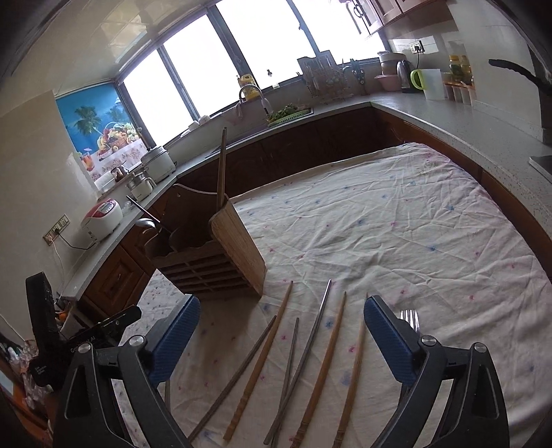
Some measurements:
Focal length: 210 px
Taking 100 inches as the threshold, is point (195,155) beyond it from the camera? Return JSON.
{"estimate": false}
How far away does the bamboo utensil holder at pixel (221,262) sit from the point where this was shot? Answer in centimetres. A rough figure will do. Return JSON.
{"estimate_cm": 26}
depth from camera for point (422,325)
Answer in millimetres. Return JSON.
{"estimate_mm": 175}
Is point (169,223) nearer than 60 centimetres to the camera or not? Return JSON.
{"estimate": true}
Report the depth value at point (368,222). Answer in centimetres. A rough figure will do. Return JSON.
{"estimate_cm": 33}
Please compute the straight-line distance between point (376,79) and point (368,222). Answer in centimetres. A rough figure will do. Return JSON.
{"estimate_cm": 148}
